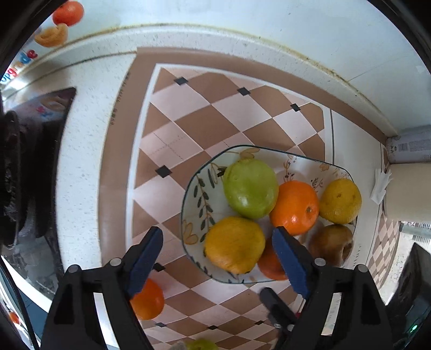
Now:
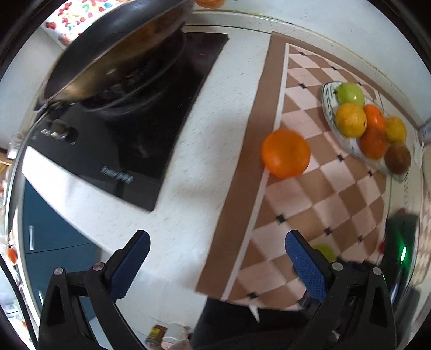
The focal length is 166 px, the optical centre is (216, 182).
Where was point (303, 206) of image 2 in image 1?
[177, 318]
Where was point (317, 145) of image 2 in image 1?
[184, 269]
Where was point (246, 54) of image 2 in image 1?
[88, 127]
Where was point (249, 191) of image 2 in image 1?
hidden
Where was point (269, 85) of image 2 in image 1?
[111, 190]
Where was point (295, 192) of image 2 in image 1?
[165, 311]
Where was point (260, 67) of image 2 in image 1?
[102, 152]
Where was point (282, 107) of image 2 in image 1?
[131, 226]
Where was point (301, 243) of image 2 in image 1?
on the gripper
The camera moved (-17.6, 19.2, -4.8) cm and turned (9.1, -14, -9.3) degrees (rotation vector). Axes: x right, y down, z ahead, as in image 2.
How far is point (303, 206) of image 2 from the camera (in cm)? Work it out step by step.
In image 1: (177, 318)
Lens distortion: too large to triangulate
Depth by eye ≈ 21.1 cm
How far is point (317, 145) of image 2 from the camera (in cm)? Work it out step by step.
In image 1: (184, 269)
Lens distortion: too large to triangulate
Depth by eye ≈ 22.2 cm
